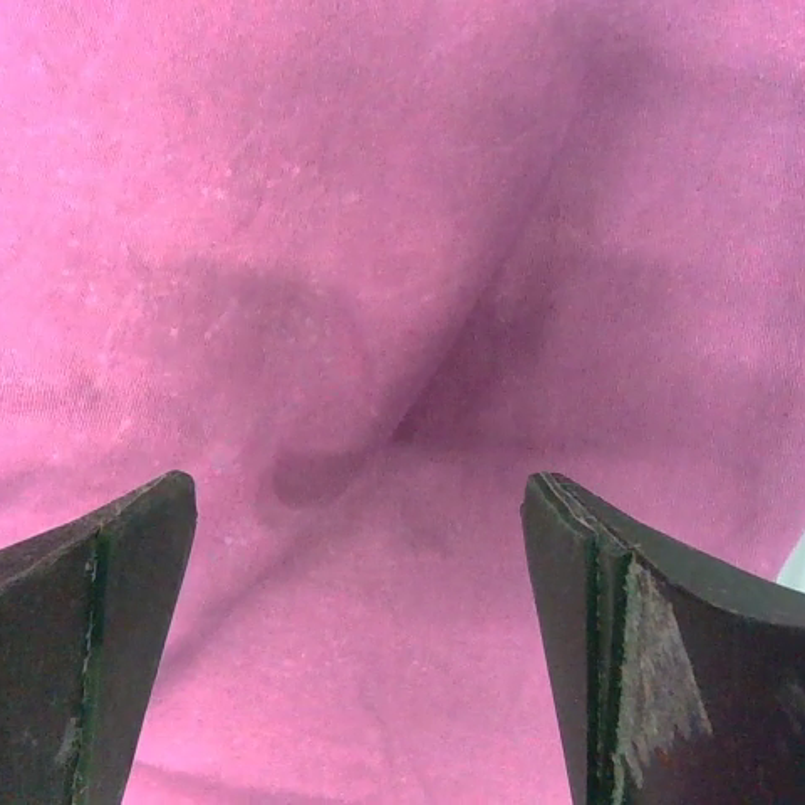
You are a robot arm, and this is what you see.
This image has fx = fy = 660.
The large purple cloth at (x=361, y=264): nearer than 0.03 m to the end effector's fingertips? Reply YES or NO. NO.
